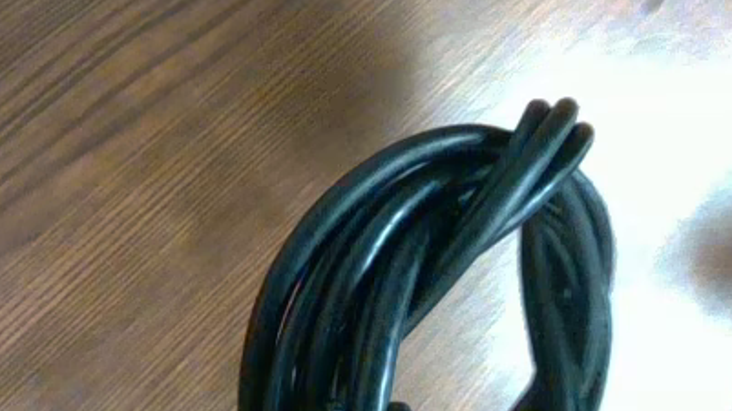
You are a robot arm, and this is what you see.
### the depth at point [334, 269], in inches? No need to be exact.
4in

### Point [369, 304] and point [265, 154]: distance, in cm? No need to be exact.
13cm

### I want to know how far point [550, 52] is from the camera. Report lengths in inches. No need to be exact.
11in

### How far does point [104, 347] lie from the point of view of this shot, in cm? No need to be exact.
20cm

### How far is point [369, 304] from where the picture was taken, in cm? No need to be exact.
10cm

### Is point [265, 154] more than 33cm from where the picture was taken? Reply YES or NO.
NO

